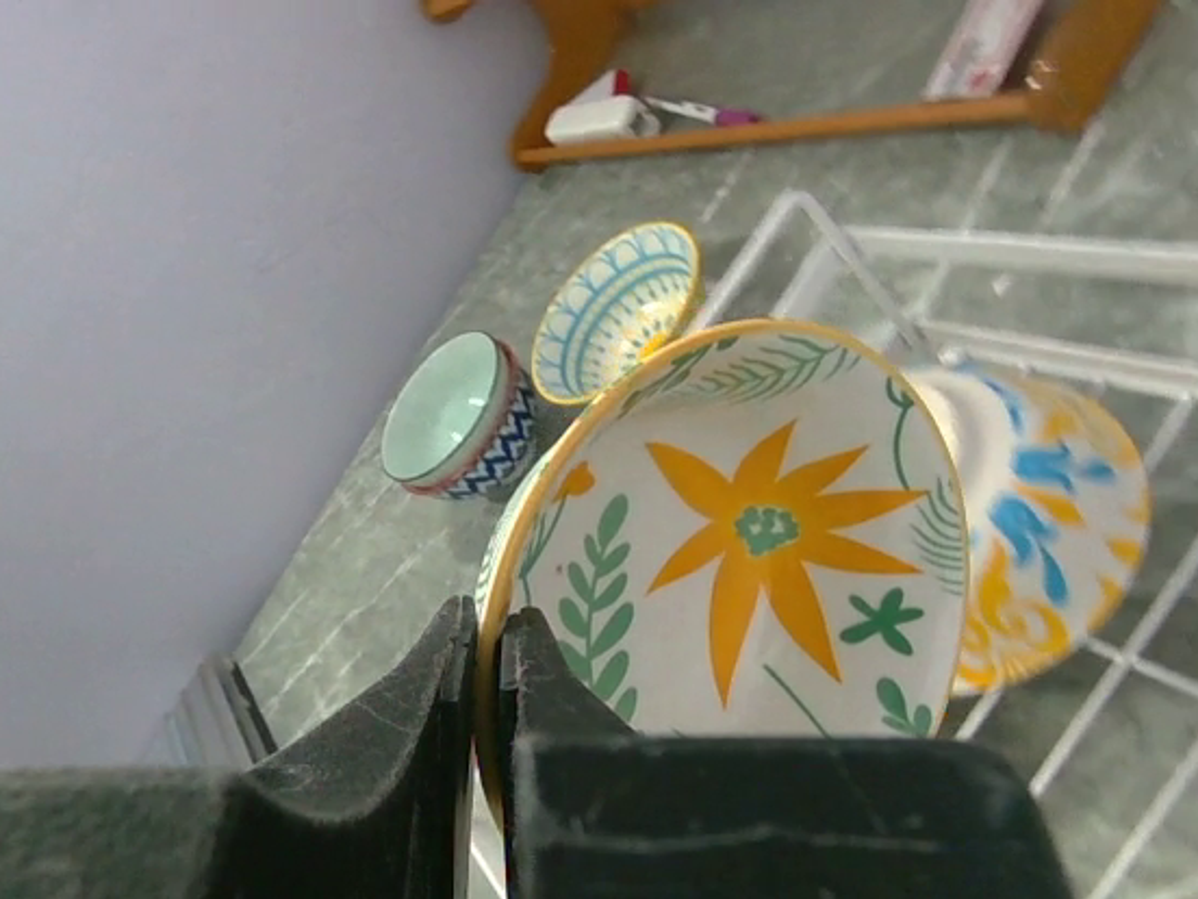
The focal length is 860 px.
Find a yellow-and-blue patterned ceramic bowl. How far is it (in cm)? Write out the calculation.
Pixel: (632, 294)
Edges: (539, 388), (691, 236)
Apparent size = sqrt((691 - 539)^2 + (388 - 236)^2) = 215 px
True size: about 12.2 cm
Distance from the camera = focal length * true size / apparent size = 860 * 12.2 / 215 = 48.8 cm
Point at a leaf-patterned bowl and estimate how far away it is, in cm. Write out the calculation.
Pixel: (1058, 494)
Edges: (1019, 374), (1062, 658)
Apparent size = sqrt((1062 - 1019)^2 + (658 - 374)^2) = 287 px
True size: about 8.7 cm
Distance from the camera = focal length * true size / apparent size = 860 * 8.7 / 287 = 26.1 cm
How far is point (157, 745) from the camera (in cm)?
80.6
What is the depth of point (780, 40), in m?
0.587
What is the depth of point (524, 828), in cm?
3.2
